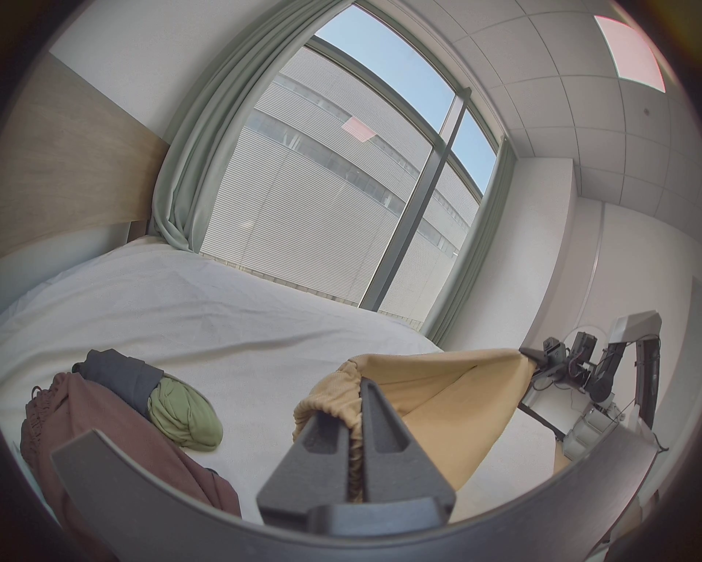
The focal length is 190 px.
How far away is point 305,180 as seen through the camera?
43.76 inches

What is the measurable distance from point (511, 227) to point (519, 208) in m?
0.277

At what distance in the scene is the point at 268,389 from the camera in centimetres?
36.1

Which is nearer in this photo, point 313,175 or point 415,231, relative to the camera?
point 313,175

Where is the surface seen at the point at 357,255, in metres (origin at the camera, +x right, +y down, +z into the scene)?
(0.055, -0.203, 1.466)

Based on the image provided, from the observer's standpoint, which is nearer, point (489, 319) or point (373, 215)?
point (373, 215)

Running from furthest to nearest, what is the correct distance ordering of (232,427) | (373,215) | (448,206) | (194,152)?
(448,206)
(373,215)
(194,152)
(232,427)

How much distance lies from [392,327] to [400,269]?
1.711ft

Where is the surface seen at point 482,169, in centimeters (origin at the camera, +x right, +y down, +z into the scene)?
(159.1, -134.0, 179.0)

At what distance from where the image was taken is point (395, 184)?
1.426 m

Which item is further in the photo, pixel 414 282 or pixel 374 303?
pixel 414 282

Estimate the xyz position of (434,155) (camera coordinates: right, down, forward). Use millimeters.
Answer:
(762, -1135, 1436)

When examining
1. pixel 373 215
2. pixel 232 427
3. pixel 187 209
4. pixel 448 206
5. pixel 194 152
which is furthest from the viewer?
pixel 448 206

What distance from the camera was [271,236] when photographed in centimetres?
112.9

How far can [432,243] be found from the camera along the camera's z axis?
166.4 cm

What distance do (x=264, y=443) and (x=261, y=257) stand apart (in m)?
1.078

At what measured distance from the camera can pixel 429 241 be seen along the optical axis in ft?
5.373

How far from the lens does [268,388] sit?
0.364 meters

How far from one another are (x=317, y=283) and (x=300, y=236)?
0.365m

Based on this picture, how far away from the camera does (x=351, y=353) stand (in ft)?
2.278

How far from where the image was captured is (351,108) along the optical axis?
1064mm

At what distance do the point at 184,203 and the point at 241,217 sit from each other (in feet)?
1.118

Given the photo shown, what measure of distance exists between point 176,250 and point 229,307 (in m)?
0.532
